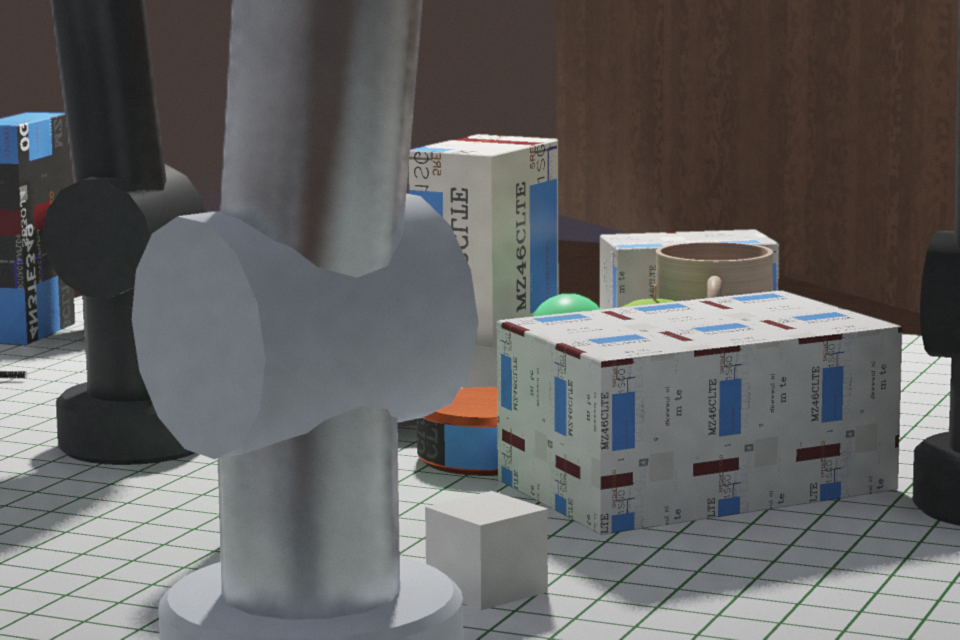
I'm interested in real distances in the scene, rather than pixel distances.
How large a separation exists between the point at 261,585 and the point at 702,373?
33.6cm

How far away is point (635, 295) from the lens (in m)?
1.684

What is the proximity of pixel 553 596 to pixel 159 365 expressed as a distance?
247 mm

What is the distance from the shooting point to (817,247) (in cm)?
559.1

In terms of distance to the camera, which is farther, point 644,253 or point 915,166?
point 915,166

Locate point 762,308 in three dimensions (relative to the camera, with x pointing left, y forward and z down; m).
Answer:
(-0.164, 1.342, -0.007)

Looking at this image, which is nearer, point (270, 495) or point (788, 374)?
point (270, 495)

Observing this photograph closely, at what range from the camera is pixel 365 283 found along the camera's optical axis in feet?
3.156

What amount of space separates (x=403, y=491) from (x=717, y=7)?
4.698m

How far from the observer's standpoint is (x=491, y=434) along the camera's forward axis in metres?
1.336

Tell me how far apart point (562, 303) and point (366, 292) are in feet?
2.047

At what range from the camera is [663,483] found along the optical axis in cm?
123.7

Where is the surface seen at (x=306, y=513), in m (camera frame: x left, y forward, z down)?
(0.073, 0.979, 0.082)

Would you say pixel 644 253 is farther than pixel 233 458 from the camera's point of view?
Yes

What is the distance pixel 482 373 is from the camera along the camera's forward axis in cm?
157.0

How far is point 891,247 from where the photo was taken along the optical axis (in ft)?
17.475

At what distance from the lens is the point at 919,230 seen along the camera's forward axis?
17.148 feet
